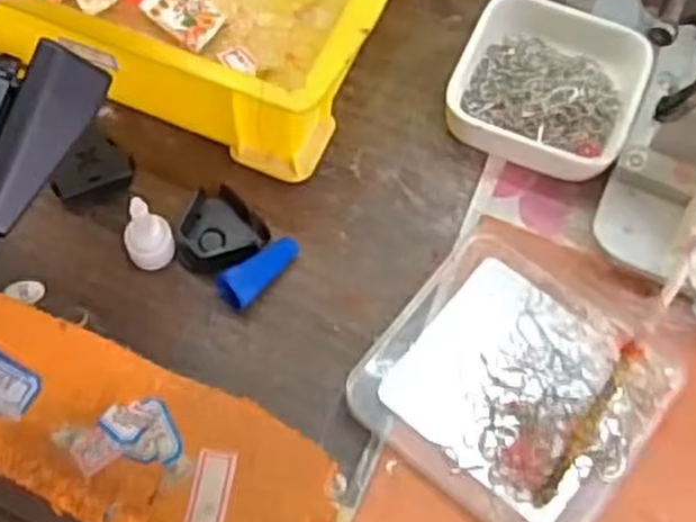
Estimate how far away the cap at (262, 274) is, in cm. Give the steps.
Edge pixels: (224, 302), (293, 238)
Physical span ≈ 4.2 cm
Span in the image = √((293 − 224)² + (302 − 238)²) = 94 px
Focal length ≈ 890 px
Distance = focal length × physical span / span in the image = 890 × 4.2 / 94 = 39.8 cm
